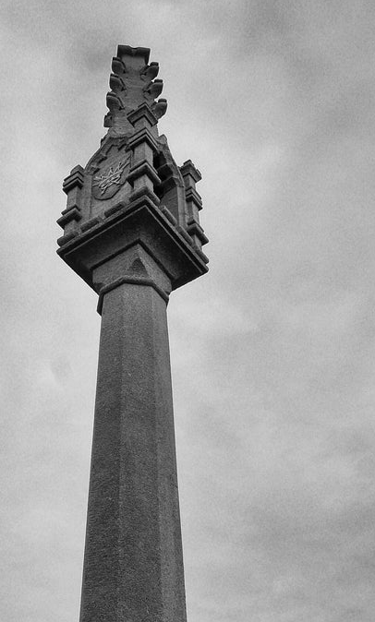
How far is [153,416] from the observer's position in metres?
6.76

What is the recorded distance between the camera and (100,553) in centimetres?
569

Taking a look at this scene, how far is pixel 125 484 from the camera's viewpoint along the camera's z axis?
6.06 metres

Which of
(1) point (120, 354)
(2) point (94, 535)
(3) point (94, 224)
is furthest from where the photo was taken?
(3) point (94, 224)

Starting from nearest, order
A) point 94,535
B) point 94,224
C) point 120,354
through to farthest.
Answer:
point 94,535
point 120,354
point 94,224

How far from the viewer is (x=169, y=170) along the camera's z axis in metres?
9.74

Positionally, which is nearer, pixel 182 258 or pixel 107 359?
pixel 107 359

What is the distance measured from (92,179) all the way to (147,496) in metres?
4.75

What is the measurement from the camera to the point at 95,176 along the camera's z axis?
964cm

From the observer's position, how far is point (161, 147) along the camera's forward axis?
31.6ft

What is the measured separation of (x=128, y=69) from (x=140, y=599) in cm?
801

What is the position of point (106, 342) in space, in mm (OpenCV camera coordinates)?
(-791, 310, 7434)

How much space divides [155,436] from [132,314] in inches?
57.2

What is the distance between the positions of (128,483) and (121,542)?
1.82ft

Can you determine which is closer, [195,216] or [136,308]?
[136,308]

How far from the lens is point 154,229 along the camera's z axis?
8291mm

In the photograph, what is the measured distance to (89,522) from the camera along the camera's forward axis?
19.7ft

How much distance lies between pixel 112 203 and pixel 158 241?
2.85ft

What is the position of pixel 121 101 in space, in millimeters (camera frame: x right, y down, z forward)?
(-919, -2824, 10763)

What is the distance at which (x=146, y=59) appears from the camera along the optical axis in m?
11.4

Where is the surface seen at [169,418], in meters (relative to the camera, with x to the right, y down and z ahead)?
(-0.17, 1.00, 7.08)

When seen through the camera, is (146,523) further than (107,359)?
No

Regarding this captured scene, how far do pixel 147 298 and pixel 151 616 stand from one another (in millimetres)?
3407
